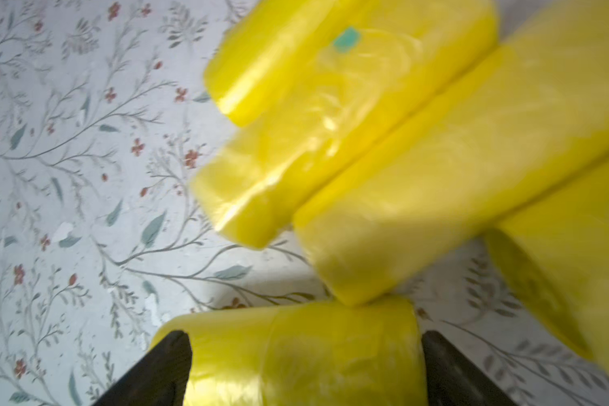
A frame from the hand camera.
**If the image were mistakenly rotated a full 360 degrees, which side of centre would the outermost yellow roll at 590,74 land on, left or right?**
Right.

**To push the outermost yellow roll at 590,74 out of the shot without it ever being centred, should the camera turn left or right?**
Left.

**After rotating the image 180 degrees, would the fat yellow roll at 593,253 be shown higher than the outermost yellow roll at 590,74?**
Yes.

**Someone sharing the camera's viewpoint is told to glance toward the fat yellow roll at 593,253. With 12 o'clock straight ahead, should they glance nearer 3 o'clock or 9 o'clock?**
3 o'clock.

